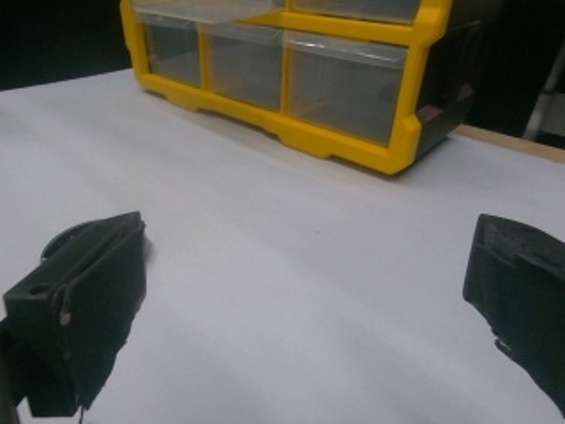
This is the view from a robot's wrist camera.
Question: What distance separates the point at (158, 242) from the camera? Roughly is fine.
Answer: 0.25 m.

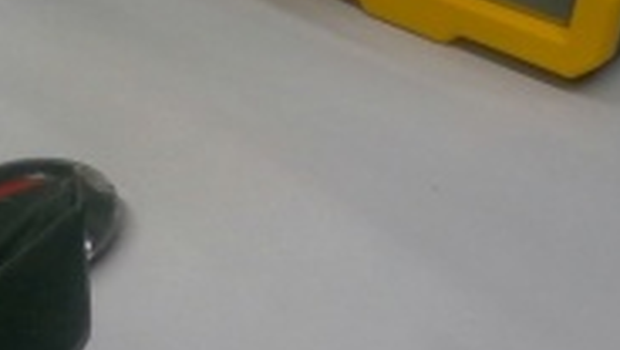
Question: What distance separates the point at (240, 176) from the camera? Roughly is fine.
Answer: 0.28 m.

